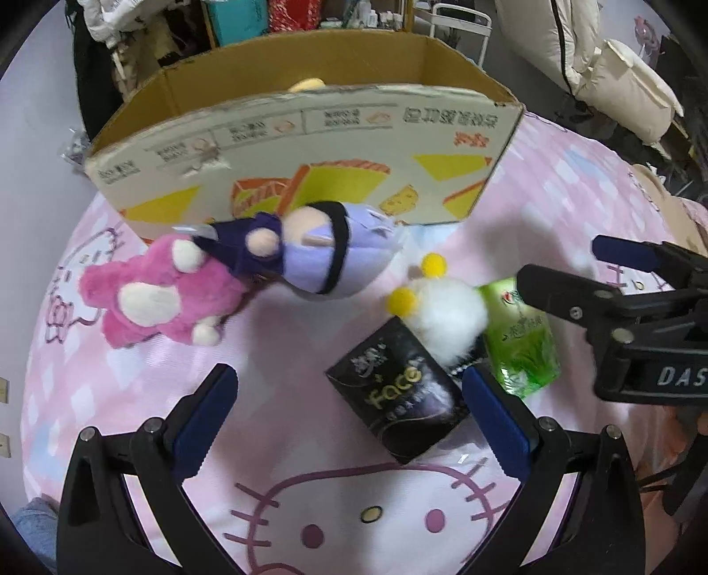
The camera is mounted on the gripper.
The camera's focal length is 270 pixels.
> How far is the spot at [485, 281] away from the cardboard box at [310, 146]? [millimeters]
145 mm
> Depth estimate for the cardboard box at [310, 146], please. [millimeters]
115 mm
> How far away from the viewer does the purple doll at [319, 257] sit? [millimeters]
118 mm
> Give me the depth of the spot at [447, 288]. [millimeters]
133 mm
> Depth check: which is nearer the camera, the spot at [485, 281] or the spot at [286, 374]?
The spot at [286, 374]
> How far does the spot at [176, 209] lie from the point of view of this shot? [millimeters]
128 mm
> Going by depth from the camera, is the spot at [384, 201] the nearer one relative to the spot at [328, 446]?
Nope
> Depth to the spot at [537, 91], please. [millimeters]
854 mm
